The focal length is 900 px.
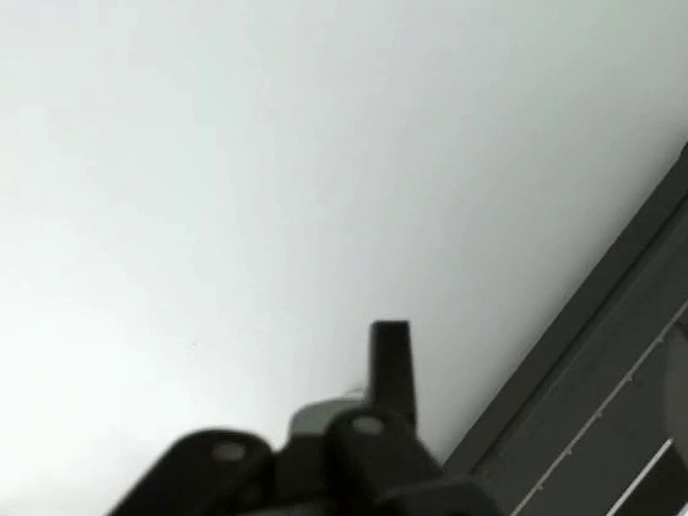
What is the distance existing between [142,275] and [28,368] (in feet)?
0.29

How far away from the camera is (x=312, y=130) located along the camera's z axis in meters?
0.50

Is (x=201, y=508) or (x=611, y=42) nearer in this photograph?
(x=201, y=508)

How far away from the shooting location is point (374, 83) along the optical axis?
1.615 feet

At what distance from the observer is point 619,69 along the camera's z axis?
49.7 centimetres

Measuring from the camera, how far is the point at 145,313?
523mm

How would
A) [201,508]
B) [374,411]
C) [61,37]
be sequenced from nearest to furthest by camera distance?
[201,508]
[374,411]
[61,37]

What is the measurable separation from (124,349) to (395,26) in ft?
0.79

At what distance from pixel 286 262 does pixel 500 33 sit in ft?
0.57

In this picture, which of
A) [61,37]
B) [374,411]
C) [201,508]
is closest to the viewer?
[201,508]

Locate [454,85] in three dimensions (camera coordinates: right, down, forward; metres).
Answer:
(0.061, -0.095, 0.494)

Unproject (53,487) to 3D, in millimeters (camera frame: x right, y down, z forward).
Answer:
(-175, 139, 548)

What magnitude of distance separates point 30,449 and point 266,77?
0.26 m

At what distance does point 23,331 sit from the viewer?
52.1cm

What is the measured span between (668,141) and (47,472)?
16.35 inches

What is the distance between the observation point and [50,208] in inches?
19.78

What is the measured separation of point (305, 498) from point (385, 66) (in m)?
0.40

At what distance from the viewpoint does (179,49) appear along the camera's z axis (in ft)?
1.58

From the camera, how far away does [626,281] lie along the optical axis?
48.6 cm

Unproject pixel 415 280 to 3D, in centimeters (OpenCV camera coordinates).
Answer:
(4.2, 1.3, 52.6)

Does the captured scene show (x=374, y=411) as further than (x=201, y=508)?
Yes

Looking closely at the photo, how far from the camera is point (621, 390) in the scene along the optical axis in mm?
424

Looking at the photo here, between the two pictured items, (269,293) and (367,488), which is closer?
(367,488)
